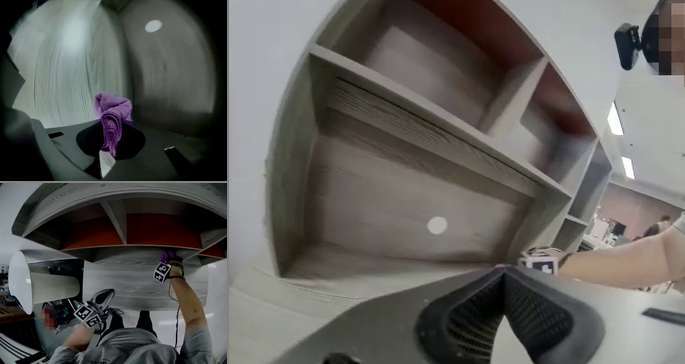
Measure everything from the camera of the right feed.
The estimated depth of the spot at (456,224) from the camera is 42cm.
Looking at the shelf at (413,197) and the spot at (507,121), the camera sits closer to the spot at (507,121).
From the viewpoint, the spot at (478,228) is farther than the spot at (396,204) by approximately 11cm.
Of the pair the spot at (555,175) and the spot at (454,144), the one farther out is the spot at (555,175).
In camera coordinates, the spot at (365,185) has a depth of 31cm.
